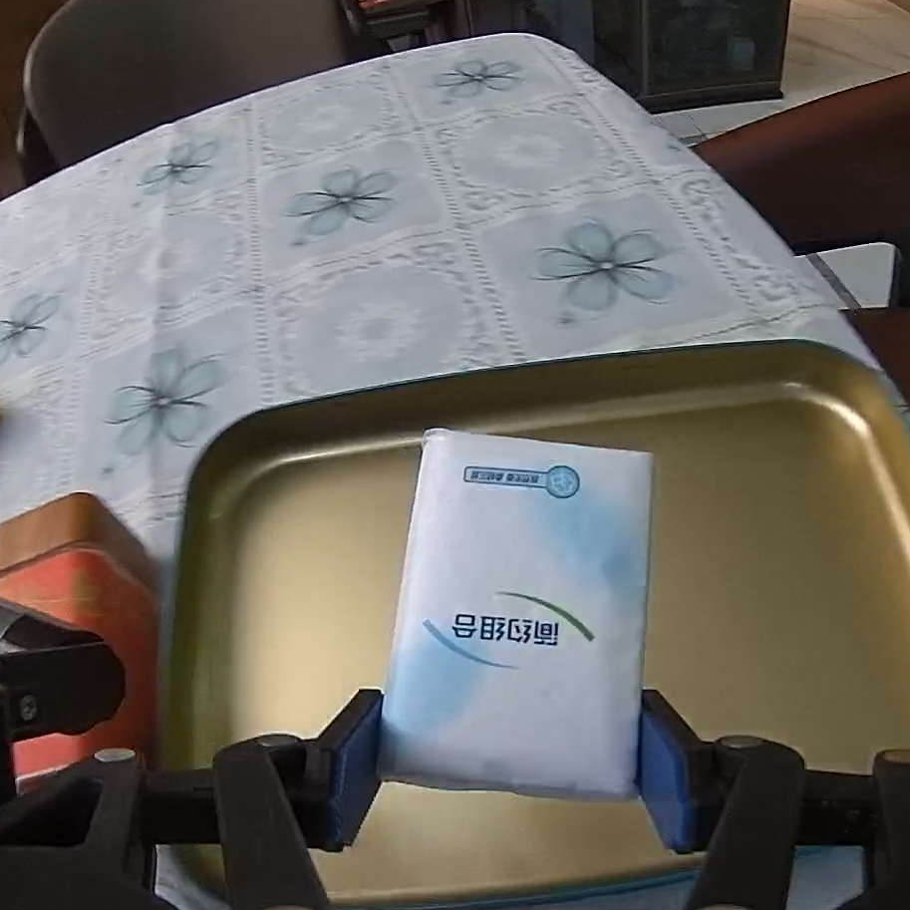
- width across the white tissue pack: 45 millimetres
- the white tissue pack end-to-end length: 66 millimetres
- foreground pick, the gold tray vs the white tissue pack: The white tissue pack
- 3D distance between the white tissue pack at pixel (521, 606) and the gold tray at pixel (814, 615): 190 millimetres
